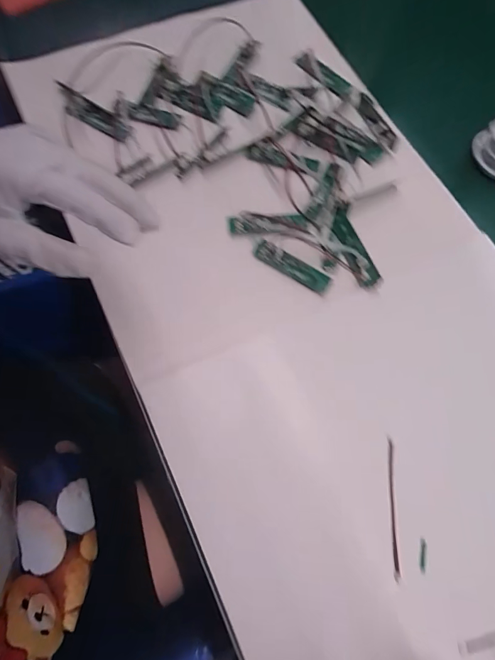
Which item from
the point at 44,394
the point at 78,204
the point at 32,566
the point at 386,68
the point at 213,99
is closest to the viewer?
the point at 78,204

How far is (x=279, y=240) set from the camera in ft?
1.18

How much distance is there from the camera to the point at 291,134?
0.40 m

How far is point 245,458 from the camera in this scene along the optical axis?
38.8 centimetres

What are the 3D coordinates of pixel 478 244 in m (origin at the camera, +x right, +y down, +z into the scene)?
(0.238, -0.087, 0.366)

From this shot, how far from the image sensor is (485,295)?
0.37 m

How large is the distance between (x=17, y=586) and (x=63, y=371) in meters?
0.26

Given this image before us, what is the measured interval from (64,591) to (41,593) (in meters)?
0.02

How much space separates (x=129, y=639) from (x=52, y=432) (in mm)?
274

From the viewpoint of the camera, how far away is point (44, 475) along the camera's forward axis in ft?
1.24

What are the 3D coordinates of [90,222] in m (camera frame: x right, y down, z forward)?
(-0.096, -0.066, 0.219)

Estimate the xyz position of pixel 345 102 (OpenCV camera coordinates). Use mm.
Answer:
(119, -274, 430)

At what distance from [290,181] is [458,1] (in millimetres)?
763

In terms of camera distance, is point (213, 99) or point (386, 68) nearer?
point (213, 99)

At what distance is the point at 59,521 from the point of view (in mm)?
367

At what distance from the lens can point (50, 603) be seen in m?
0.33

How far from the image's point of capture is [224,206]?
377 millimetres

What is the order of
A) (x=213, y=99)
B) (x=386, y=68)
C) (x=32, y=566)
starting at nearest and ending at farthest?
1. (x=32, y=566)
2. (x=213, y=99)
3. (x=386, y=68)

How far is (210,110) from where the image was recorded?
410 millimetres

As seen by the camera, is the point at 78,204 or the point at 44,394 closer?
the point at 78,204

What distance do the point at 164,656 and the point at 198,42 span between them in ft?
2.32

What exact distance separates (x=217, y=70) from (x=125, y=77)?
10.7 cm
